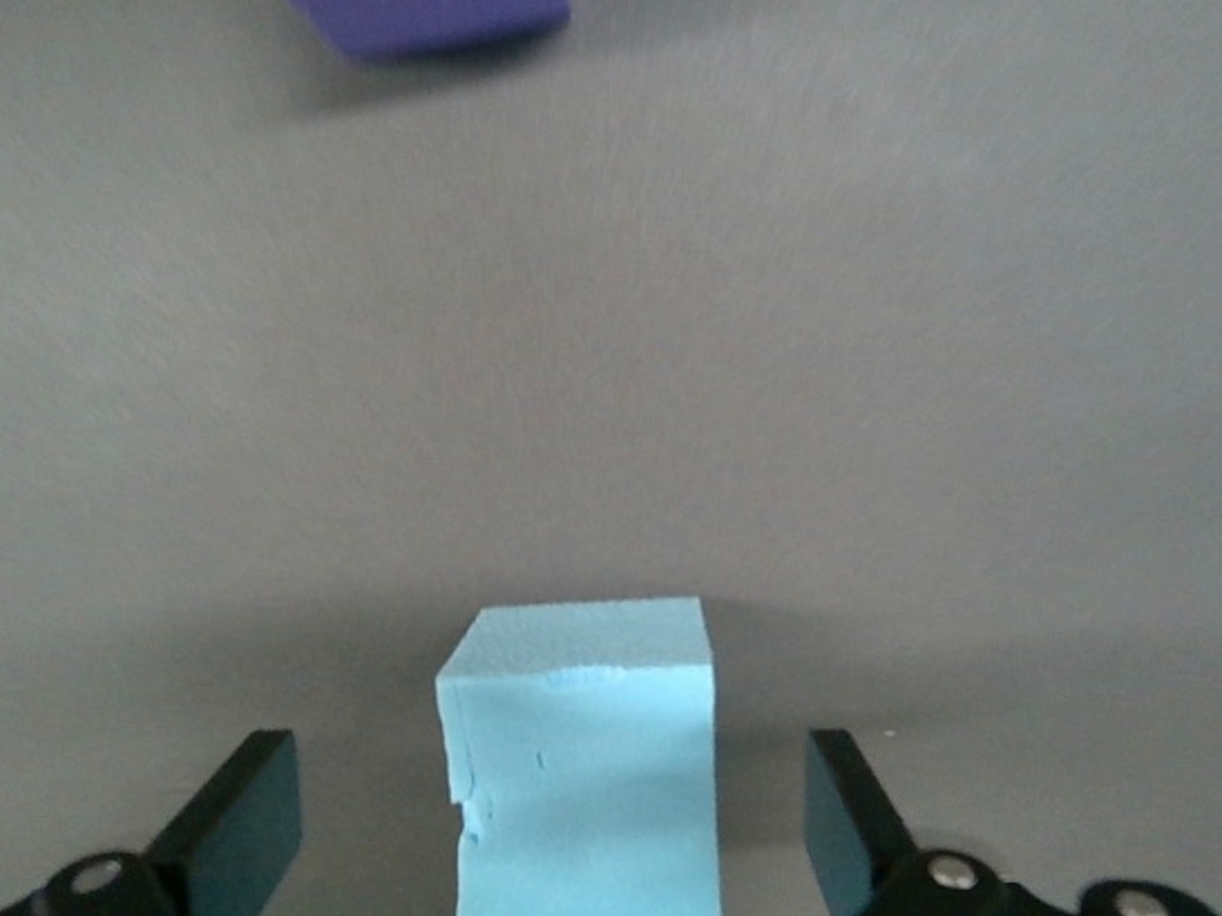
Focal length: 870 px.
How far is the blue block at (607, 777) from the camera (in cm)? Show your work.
Actual size: about 5.4 cm
Endpoints: (449, 785), (715, 773)
Size in pixels = sqrt((715 - 449)^2 + (785 - 773)^2) = 266 px
Depth = focal length * actual size / size in pixels = 870 * 5.4 / 266 = 17.7 cm
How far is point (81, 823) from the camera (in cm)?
25.2
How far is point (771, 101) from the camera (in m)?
0.226
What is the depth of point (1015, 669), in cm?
23.7
